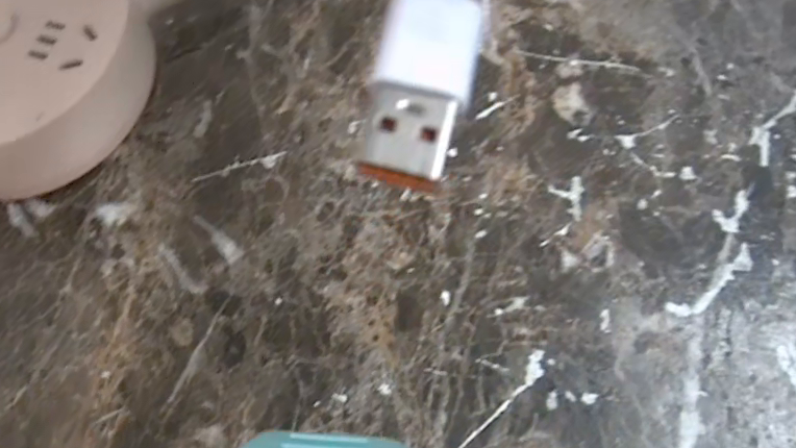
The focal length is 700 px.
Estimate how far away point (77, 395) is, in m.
0.23
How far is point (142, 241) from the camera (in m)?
0.25
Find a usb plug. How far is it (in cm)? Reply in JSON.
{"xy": [423, 74], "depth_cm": 10.0}
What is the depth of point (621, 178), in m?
0.23
